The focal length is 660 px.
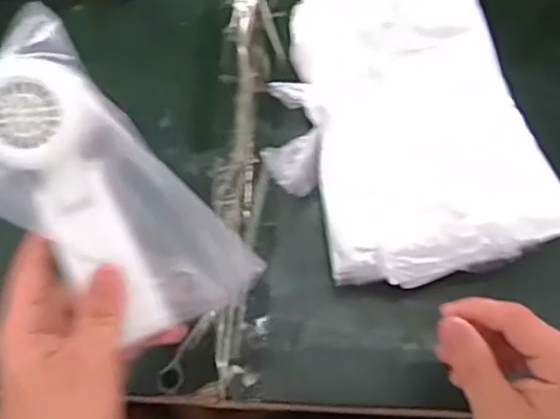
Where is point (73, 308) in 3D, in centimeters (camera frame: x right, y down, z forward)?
(-11.4, 5.5, 36.6)

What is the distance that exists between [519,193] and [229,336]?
0.774 feet

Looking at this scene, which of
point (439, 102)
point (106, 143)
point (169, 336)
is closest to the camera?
point (106, 143)

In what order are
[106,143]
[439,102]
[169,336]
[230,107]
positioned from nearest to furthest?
[106,143] < [169,336] < [439,102] < [230,107]

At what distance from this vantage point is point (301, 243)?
0.507 m

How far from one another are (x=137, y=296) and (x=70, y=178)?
76 millimetres

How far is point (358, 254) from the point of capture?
46.1cm

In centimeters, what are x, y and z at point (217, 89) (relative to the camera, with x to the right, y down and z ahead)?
(-5.4, -10.4, 56.7)

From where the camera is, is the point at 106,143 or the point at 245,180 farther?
the point at 245,180

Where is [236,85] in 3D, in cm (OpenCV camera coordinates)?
(-3.8, -10.8, 56.6)

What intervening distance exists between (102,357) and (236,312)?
15.2cm

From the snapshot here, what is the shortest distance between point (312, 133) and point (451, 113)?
4.16 inches

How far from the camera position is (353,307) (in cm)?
49.0

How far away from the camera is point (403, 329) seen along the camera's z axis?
1.573ft

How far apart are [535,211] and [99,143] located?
0.992 ft

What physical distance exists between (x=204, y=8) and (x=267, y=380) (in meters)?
0.337

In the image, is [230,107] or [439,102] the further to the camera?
[230,107]

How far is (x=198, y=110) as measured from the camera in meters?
0.563

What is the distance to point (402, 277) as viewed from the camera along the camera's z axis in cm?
45.5

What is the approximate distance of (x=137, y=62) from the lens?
0.583 m

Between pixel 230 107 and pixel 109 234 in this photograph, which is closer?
pixel 109 234

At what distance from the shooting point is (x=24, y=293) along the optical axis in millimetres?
367

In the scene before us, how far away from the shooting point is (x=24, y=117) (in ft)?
1.134
